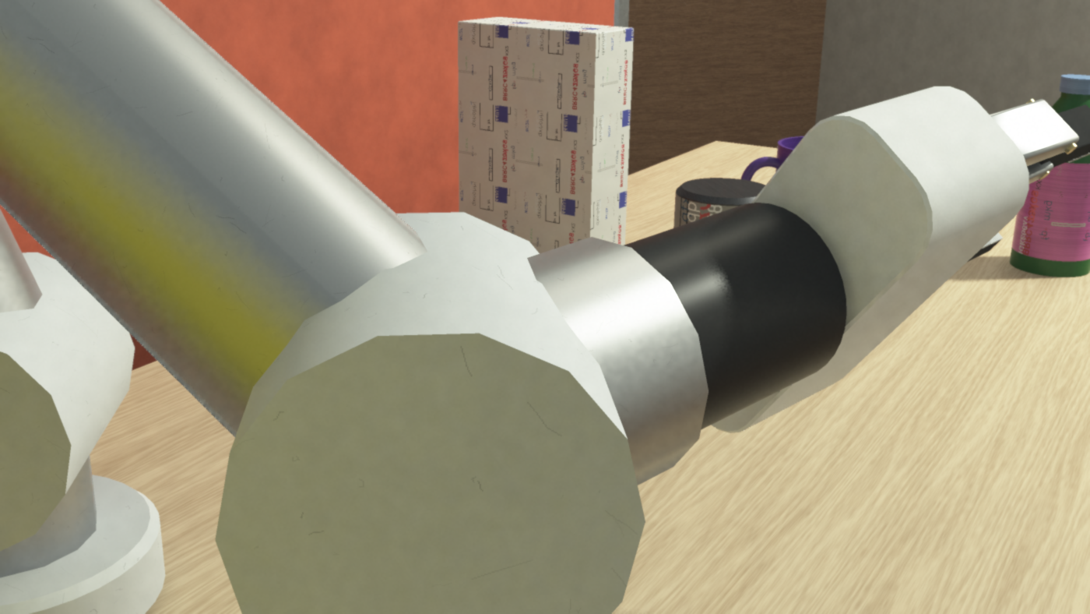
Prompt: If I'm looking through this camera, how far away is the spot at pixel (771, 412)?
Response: 44.1 centimeters or so.

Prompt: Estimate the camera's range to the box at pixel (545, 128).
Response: It's about 95.6 centimeters away.

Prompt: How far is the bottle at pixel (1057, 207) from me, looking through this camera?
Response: Around 102.7 centimeters.

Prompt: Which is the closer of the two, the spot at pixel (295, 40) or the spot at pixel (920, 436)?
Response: The spot at pixel (920, 436) is closer.

